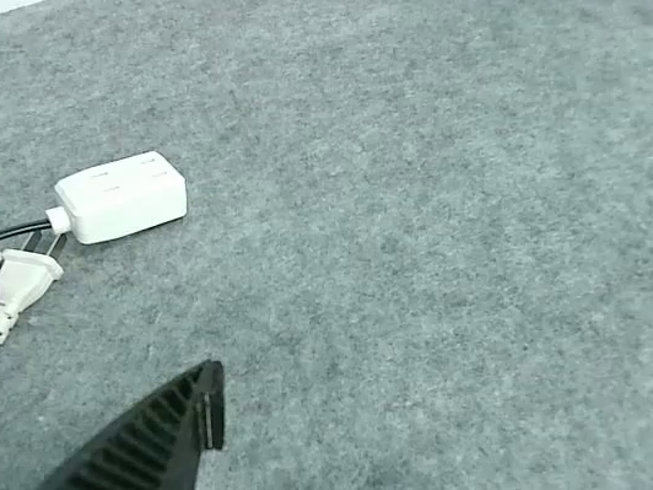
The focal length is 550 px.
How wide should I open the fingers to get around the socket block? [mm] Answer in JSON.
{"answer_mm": 30}

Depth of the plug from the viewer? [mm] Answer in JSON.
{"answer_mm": 222}

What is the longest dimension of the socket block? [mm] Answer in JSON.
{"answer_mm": 55}

